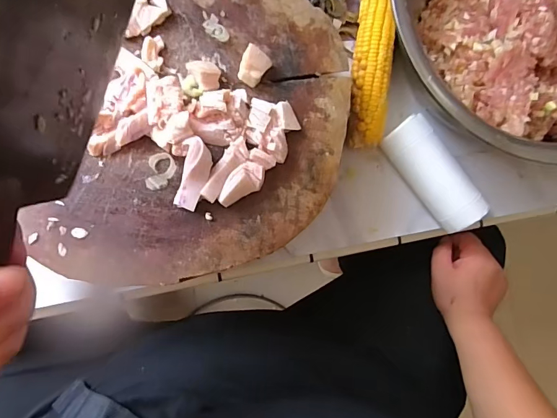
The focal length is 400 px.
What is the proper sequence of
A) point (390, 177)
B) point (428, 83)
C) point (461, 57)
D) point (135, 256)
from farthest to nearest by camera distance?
point (390, 177), point (461, 57), point (428, 83), point (135, 256)

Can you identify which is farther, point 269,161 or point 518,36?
point 518,36

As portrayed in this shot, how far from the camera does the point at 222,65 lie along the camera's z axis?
0.341 metres

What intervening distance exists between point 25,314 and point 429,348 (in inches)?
15.03

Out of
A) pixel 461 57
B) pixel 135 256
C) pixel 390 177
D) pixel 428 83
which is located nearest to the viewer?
pixel 135 256

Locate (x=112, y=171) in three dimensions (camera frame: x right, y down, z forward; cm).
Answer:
(-13.1, -2.9, 32.2)

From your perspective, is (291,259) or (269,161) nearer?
(269,161)

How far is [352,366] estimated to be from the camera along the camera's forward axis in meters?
0.395

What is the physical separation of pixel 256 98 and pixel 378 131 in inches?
5.52

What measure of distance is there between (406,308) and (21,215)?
399 millimetres

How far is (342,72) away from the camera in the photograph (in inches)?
13.86

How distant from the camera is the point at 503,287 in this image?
443mm

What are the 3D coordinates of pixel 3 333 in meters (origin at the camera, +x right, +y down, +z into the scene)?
(-0.116, 0.053, 0.168)

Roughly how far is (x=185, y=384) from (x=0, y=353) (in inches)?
6.48

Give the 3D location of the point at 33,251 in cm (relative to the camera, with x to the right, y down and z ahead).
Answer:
(-18.8, 3.3, 30.8)

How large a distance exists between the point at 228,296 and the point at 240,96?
71.1 centimetres

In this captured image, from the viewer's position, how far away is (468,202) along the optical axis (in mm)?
408

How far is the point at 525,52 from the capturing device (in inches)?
14.36

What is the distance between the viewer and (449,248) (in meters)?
0.462

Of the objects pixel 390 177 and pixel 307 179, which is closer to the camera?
pixel 307 179

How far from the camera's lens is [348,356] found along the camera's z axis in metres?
0.419

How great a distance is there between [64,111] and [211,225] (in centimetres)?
14.5

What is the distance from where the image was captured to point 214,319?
0.402 meters
